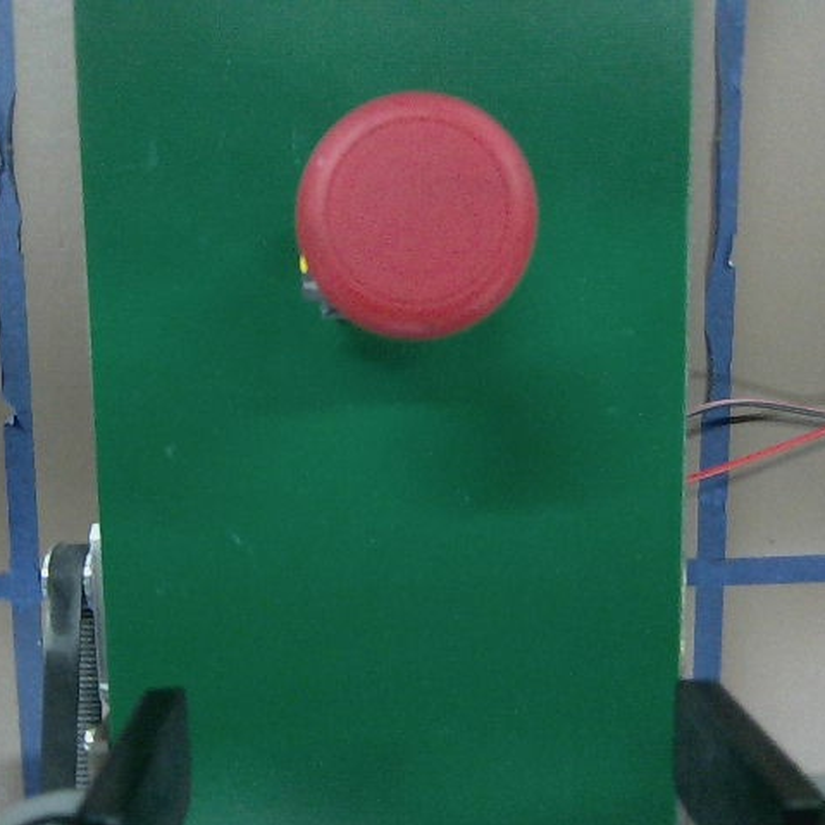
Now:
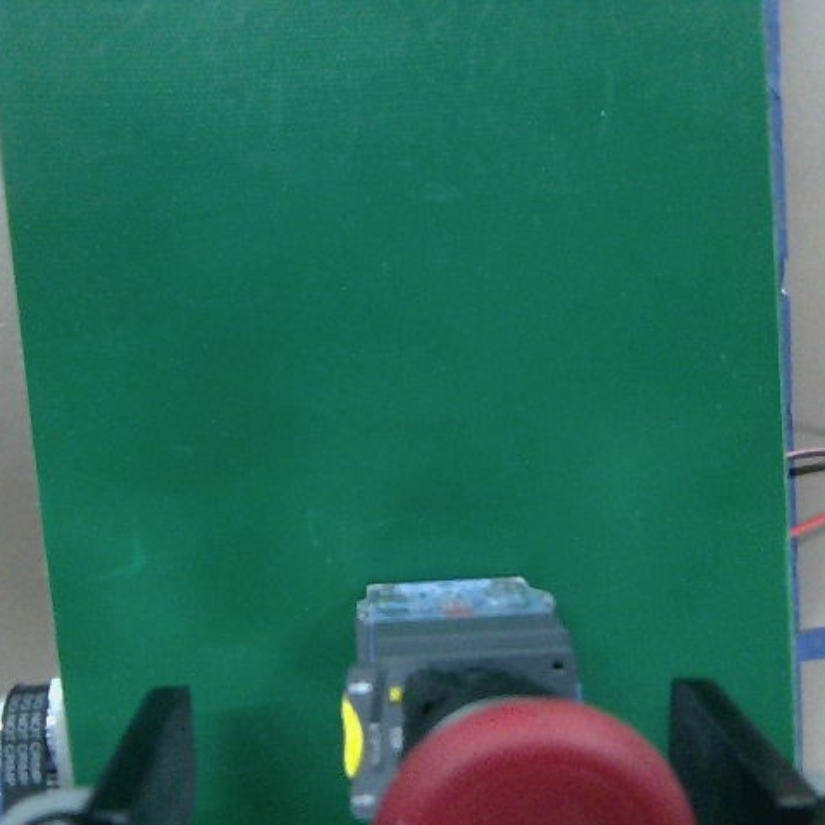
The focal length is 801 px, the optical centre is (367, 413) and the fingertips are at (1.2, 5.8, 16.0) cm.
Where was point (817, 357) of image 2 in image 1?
[755, 322]
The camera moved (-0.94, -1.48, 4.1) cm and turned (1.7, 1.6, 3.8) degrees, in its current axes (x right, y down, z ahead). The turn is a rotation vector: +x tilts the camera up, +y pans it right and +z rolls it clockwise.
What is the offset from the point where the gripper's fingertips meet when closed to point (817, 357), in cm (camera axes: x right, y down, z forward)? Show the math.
Match in image 1: (755, 322)
Lens distortion: small
Without the rotation = (755, 322) rotated by (-1.7, -1.6, -3.8) degrees = (721, 323)
Shift in x = 721 - 817 = -96 px
Pixels from centre = 721 - 367 = 354 px
Depth = (focal length * move right - pixels from centre * move ahead) / shift = (801 * (-0.94) - 354 * 4.1) / (-96) = (-752.94 - 1451.4) / (-96) = -2204.34 / (-96) = 23.0 cm
Right of the camera = (x - centre x) * depth / focal length = (817 - 367) * 23.0 / 801 = 12.9 cm
Down from the camera = (y - centre y) * depth / focal length = (357 - 413) * 23.0 / 801 = -1.6 cm
From the fingertips = (right, down, depth) - fingertips = (12.9, -1.6, 23.0) - (1.2, 5.8, 16.0) = (11.7, -7.4, 7.0) cm
Would closing now pinch that exact spot? no
